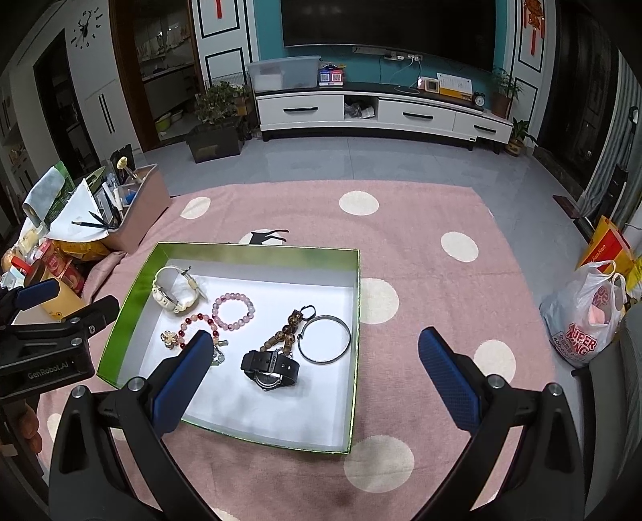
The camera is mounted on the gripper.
- measured depth of the bead charm at (285, 330): 10.6 inches
- viewer distance to the black watch at (271, 367): 7.7 inches
- point (271, 232) or the green box at (257, 253) in front: The green box at (257, 253)
- point (160, 98) depth from viewpoint: 80.1 inches
- nearer to lens (point (433, 141) / point (267, 369)): Point (267, 369)
- point (352, 213) camera distance: 16.6 inches
- point (317, 142) z-depth: 63.2 inches
